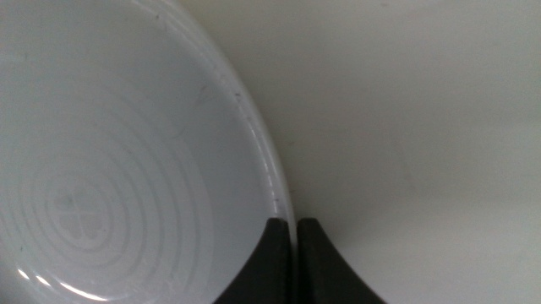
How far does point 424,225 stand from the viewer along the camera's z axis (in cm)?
11.2

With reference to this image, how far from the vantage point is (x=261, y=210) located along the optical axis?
0.421 feet

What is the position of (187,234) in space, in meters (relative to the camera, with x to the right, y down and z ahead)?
(-0.031, 0.031, 0.142)

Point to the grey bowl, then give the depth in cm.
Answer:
(127, 152), 13.8 cm

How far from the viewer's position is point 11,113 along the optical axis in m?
0.14

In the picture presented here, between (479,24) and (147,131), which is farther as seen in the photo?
(147,131)

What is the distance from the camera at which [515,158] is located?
0.10 meters

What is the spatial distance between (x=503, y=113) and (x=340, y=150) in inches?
1.70

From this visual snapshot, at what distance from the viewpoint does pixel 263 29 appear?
4.44 inches

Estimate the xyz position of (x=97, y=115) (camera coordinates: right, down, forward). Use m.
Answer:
(-0.061, -0.013, 0.136)

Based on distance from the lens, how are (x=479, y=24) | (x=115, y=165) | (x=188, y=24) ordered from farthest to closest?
(x=115, y=165)
(x=188, y=24)
(x=479, y=24)

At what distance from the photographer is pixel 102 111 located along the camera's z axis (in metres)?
0.14

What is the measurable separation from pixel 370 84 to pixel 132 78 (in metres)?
0.08

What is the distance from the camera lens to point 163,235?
145mm

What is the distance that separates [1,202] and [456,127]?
0.561 ft

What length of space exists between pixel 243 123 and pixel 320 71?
0.03 metres

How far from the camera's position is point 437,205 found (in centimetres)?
11.0

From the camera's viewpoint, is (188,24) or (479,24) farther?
(188,24)
